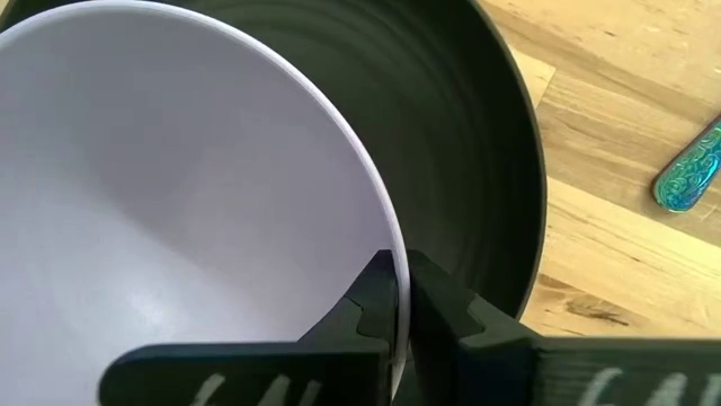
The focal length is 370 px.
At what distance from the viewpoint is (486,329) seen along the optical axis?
0.202 ft

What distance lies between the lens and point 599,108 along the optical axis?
160 millimetres

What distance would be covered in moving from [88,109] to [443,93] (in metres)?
0.130

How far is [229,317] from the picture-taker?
134mm

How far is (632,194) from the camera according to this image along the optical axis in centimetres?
16.7

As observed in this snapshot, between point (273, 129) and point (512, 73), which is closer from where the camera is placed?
point (273, 129)

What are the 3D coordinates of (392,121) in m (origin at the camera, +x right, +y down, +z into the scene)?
(0.011, -0.037, 0.166)

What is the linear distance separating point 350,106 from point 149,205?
0.300 feet

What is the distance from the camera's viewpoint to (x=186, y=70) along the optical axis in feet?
0.341

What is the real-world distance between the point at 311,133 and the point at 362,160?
0.021m

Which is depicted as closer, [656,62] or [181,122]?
[181,122]

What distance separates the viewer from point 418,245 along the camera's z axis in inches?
6.95

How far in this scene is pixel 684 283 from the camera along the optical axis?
17.3cm

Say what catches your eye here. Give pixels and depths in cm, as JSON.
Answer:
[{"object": "plate", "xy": [473, 148], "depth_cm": 16.1}]

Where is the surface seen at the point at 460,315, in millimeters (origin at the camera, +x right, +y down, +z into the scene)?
(17, 20, 67)

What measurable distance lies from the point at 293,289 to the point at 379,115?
0.281 feet

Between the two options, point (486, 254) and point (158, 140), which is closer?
point (158, 140)

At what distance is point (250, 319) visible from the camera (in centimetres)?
13.3
